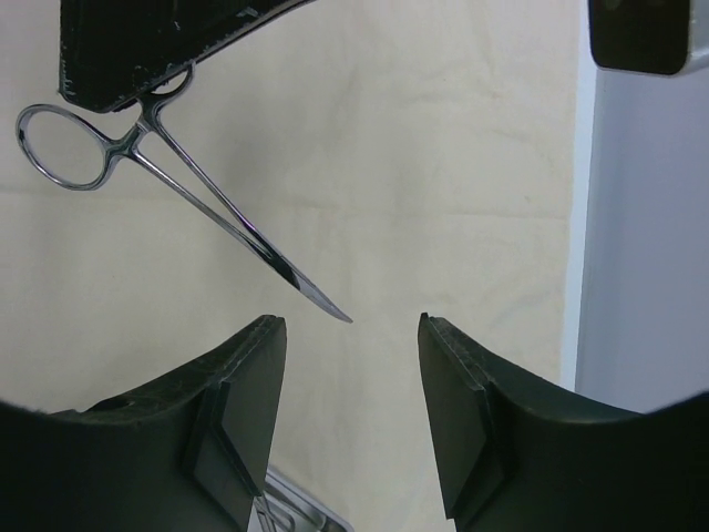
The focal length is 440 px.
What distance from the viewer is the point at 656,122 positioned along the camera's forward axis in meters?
0.54

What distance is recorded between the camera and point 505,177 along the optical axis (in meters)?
0.48

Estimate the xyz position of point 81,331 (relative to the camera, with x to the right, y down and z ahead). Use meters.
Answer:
(-0.193, 0.048, 0.308)

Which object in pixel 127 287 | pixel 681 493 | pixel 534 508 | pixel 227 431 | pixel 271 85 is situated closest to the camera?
pixel 681 493

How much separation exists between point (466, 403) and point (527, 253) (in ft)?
1.51

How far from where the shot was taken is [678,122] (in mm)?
520

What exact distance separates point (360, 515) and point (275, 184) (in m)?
0.33

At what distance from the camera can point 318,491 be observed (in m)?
0.40

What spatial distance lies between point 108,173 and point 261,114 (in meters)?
0.12

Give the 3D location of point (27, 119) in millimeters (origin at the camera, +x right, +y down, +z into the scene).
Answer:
(-214, -96, 284)

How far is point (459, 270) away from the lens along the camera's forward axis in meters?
0.46

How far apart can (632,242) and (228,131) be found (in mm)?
521

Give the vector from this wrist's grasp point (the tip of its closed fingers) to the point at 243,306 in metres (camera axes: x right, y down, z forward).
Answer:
(-0.087, 0.016, 0.211)

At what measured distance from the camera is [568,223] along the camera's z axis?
538 mm

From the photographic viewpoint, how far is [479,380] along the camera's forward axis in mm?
86

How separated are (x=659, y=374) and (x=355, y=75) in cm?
50.5

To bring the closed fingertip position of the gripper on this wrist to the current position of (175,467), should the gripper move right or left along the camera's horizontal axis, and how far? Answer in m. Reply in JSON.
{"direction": "left", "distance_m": 0.022}

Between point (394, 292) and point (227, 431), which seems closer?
point (227, 431)

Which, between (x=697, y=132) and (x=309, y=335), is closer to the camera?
(x=309, y=335)

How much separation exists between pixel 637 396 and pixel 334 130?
0.51 metres

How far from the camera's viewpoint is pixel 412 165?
16.81 inches

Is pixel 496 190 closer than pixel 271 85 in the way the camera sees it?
No

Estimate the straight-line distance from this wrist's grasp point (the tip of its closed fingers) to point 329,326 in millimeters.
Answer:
252

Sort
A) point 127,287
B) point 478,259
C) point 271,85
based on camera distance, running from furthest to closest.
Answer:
point 478,259
point 271,85
point 127,287

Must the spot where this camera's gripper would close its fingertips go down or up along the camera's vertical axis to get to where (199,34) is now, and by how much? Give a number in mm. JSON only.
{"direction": "up", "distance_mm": 78}

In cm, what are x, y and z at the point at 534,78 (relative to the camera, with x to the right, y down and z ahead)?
(20.9, -21.3, 49.5)

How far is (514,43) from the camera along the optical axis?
479 mm
